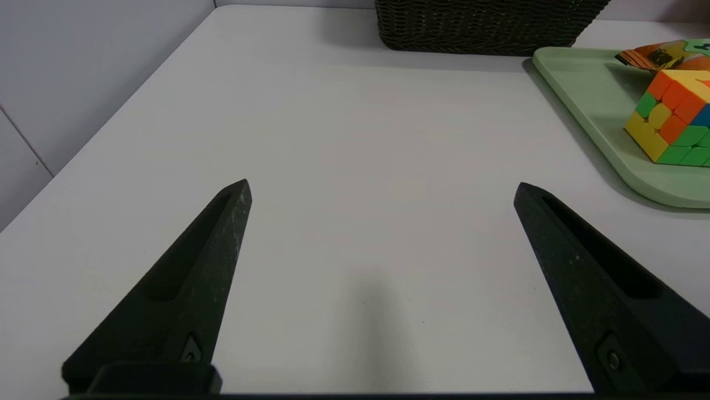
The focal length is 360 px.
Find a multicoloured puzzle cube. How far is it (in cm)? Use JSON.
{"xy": [667, 125], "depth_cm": 27.8}
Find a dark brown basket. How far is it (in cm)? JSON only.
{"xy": [472, 26], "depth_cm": 41.0}
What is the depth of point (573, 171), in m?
0.283
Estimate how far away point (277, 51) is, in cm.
43.1
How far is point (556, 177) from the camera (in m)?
0.276
